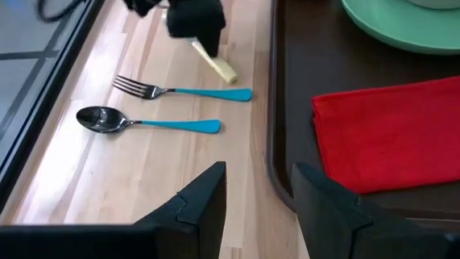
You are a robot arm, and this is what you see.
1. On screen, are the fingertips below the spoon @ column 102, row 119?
Yes.
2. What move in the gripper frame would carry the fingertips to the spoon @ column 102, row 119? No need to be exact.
It's 20 cm to the left, 5 cm down and 24 cm forward.
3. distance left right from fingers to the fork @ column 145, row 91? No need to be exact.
From here, 15 cm to the left.
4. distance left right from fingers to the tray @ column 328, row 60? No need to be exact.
From here, 11 cm to the right.
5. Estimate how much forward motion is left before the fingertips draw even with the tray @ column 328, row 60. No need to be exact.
28 cm in the pointing direction.
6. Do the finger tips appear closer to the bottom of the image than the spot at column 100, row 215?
No.
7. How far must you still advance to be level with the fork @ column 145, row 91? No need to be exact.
I'd say 28 cm.
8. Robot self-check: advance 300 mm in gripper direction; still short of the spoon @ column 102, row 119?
No
